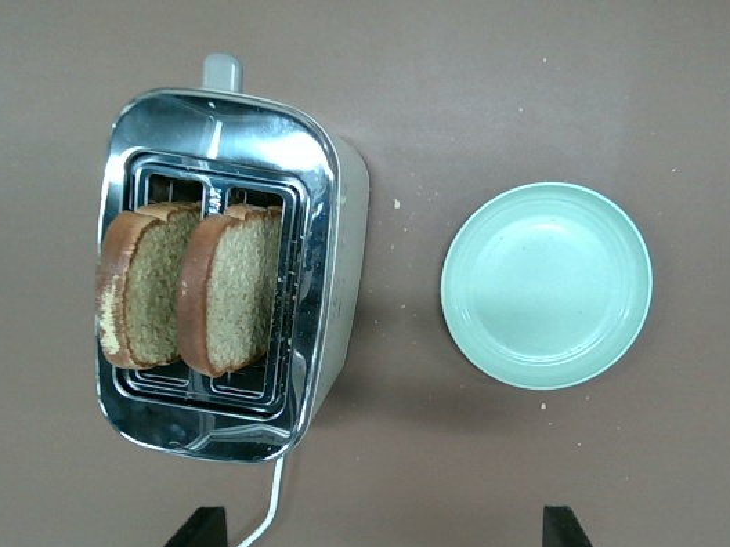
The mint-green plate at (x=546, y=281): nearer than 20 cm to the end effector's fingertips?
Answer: no
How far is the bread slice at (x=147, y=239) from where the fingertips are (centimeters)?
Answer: 23.8 cm
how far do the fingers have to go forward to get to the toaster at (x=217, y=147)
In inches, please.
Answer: 7.1 in
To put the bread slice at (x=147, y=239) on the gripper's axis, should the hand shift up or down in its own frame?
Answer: up
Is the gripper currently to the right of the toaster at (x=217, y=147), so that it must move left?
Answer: yes
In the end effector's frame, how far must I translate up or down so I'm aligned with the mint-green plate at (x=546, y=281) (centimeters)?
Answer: up 6.4 cm
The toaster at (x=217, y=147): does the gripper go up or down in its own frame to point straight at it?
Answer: up
